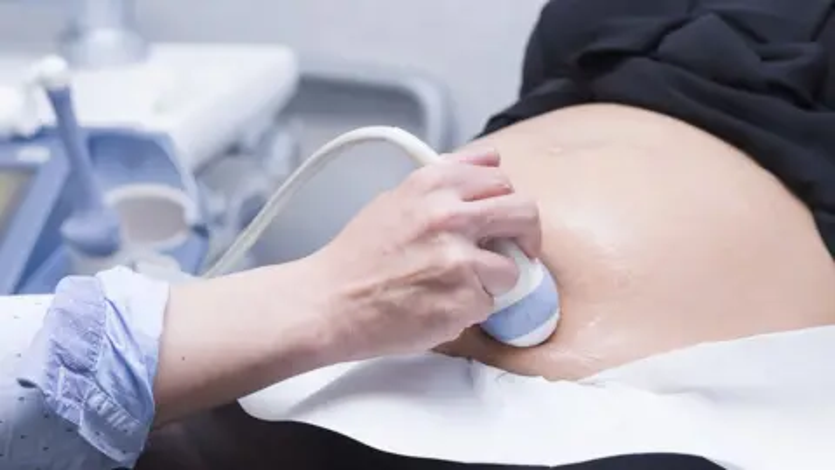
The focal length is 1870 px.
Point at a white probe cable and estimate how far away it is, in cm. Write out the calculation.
Location: (308, 174)
Endpoints: (202, 275), (400, 129)
Size in the image = sqrt((400 - 202)^2 + (275 - 129)^2) = 246 px
Physical size: about 16.0 cm
Distance from the camera = focal length * physical size / size in the image = 1870 * 16.0 / 246 = 121.6 cm
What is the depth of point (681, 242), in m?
1.20
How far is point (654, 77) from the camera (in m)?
1.31
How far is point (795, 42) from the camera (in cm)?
131.0
